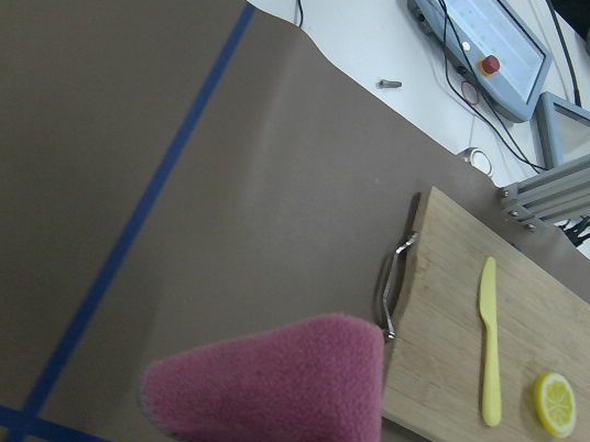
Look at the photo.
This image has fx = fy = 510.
farther object (the surface at <561, 80> | the surface at <269, 347>): The surface at <561, 80>.
the surface at <561, 80> ↔ the surface at <338, 408> distance: 108.3cm.
estimated depth of the surface at <235, 365>: 16.4cm.
camera-to-surface at <438, 368> distance: 46.1cm.
camera-to-surface at <76, 29> distance: 39.5cm.
